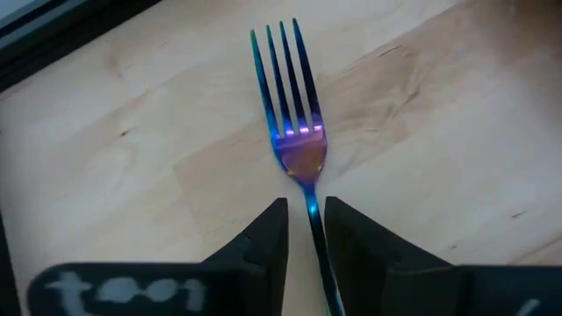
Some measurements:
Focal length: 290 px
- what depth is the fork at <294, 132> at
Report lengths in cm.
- Looks like 12.6 cm.
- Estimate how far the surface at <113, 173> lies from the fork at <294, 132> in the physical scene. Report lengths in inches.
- It's about 3.6 in.
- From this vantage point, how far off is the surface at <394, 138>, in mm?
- About 124 mm.
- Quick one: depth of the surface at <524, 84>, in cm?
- The surface at <524, 84> sits about 12.2 cm away.
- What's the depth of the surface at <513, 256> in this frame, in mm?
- About 105 mm.
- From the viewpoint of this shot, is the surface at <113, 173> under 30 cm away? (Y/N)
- Y
